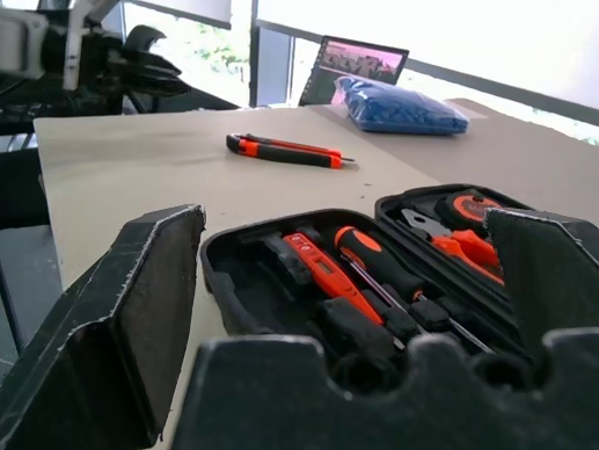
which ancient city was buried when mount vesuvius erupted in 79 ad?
pompeii was buried by the eruption, along with nearby towns like herculaneum.
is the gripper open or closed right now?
it's open, with a wide gap between its fingers.
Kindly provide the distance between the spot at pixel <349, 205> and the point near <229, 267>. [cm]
17.1 cm
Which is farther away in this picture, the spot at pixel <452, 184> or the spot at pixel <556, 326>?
The spot at pixel <452, 184>
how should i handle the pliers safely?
hold the handles, not the jaws
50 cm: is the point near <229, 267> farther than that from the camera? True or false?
False
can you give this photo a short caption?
open toolkit on a table
